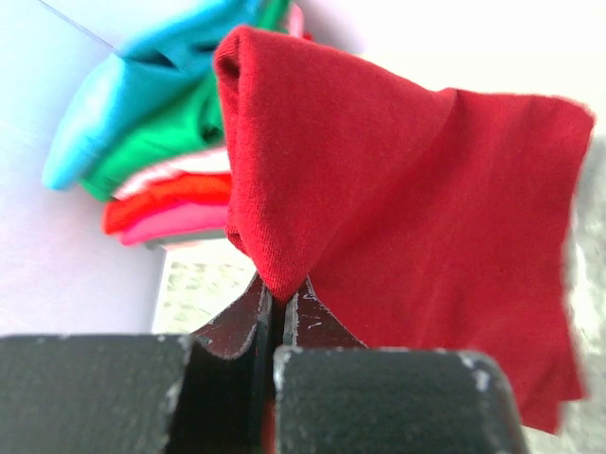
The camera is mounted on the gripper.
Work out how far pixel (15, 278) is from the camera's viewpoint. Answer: 16 inches
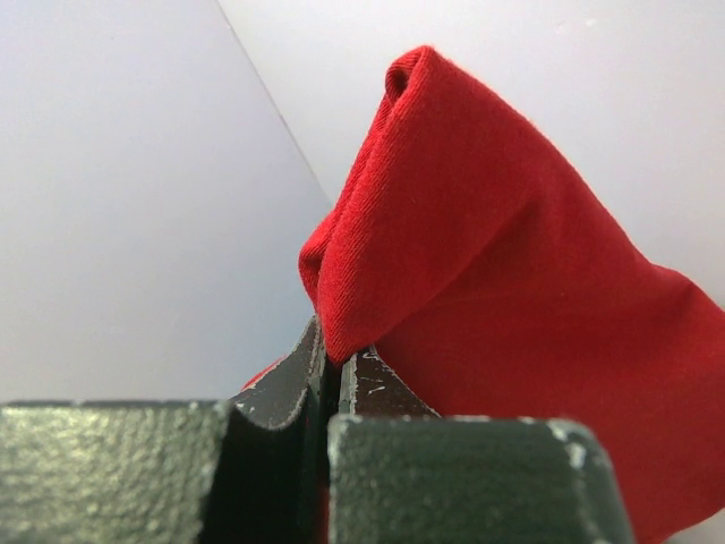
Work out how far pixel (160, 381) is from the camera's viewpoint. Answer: 15 inches
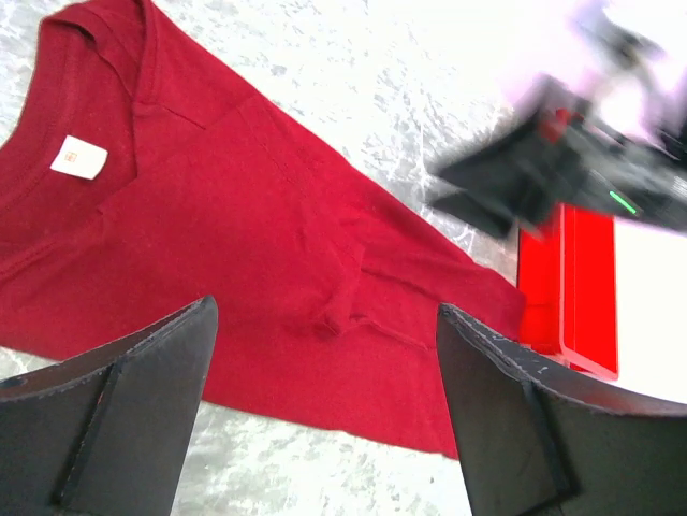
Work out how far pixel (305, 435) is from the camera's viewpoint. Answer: 15 inches
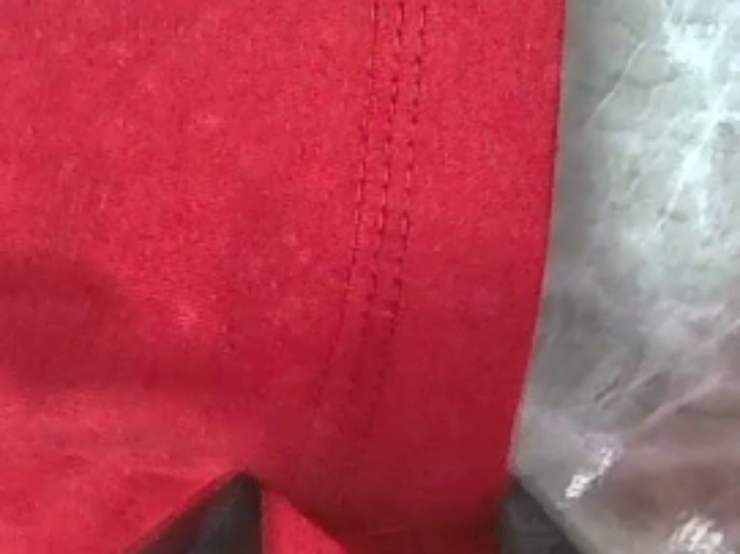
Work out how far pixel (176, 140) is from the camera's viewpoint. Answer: 6 inches
